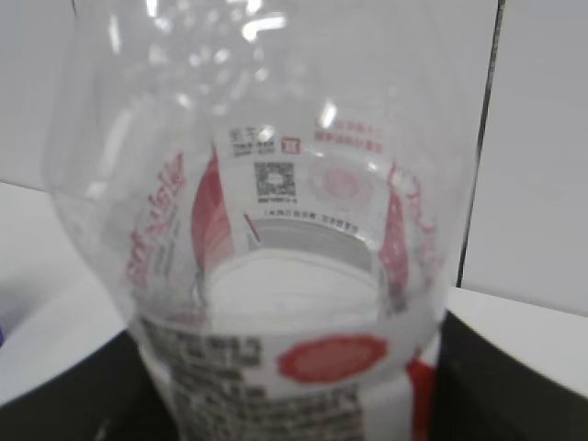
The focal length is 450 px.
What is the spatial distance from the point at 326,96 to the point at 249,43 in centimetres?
6.9

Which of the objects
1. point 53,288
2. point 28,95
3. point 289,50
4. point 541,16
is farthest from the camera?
point 28,95

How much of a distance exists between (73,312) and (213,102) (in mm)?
208

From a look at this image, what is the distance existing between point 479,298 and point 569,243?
7.9 centimetres

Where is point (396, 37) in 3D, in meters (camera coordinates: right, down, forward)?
(0.068, -0.114, 0.310)

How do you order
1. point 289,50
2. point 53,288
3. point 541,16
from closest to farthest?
point 541,16 → point 289,50 → point 53,288

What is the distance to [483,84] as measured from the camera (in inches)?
11.94

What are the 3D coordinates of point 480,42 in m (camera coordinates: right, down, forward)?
(0.119, -0.104, 0.293)

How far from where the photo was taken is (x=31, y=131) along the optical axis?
1.764ft

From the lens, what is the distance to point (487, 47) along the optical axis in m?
0.29

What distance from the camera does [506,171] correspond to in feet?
1.05

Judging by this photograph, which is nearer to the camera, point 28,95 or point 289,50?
point 289,50

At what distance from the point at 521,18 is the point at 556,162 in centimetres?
9.7

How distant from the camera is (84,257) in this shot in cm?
41.1

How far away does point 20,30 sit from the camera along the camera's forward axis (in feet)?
1.54

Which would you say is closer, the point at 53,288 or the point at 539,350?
the point at 539,350

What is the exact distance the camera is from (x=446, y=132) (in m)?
0.32

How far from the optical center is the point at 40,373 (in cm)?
31.7

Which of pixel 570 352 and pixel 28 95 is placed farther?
pixel 28 95

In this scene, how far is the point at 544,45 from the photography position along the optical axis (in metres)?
0.28

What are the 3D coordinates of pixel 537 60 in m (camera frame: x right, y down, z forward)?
(0.151, -0.090, 0.284)

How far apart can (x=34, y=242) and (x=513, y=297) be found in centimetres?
46.6

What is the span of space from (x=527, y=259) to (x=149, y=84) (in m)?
0.32
